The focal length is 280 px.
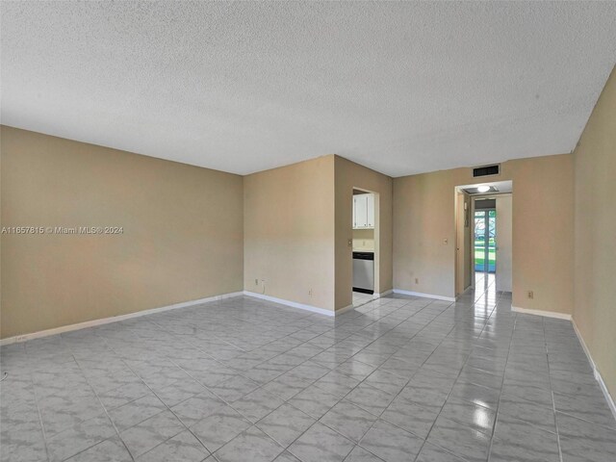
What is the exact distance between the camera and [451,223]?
5.36 m

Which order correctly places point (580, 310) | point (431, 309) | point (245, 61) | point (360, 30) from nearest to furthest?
point (360, 30) → point (245, 61) → point (580, 310) → point (431, 309)

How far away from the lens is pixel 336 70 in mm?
2137

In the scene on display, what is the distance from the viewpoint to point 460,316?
4.42m

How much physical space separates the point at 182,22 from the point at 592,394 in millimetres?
4027

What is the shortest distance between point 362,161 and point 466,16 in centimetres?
323

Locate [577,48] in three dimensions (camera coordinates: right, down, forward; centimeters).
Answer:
(177, -120, 184)

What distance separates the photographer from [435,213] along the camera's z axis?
5.59m

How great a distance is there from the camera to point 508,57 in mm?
1945

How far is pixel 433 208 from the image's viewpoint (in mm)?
5605

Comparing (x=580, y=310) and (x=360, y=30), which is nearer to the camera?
(x=360, y=30)

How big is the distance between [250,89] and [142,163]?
2.96 meters

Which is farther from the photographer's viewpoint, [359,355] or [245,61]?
[359,355]

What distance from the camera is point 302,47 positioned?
188 cm

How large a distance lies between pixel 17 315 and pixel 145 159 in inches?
102

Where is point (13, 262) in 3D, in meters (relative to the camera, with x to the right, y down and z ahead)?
(-3.48, 0.37, 3.31)

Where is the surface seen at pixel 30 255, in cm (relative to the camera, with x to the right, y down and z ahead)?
(-341, 30, 343)

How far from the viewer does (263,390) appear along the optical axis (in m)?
2.33

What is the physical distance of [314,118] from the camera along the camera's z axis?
3043mm

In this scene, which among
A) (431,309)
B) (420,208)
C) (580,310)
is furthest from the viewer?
(420,208)

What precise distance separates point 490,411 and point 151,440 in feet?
7.71

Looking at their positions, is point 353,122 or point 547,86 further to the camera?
point 353,122

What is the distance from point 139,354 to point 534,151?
5.89 metres
